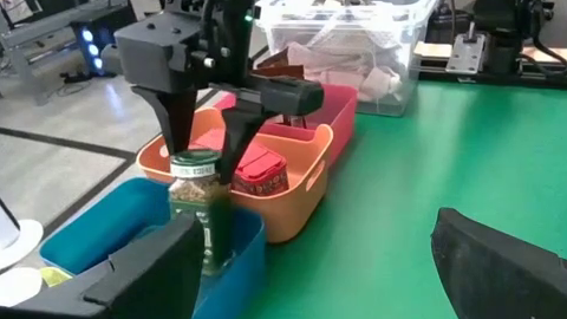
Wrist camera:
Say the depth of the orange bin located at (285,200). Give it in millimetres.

About 374 mm

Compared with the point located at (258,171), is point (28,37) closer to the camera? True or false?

False

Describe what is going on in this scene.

A black robot gripper is holding a jar with a green lid at a row of colorful bins on a green surface. A clear plastic tub sits behind the bins, and another gripper's dark fingers show at the bottom edge of the view.

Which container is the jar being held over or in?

The jar is held at the blue bin.

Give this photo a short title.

Robot arm sorting items into bins

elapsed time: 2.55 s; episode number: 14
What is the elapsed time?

2.55 s

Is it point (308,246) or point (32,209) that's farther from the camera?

Point (32,209)

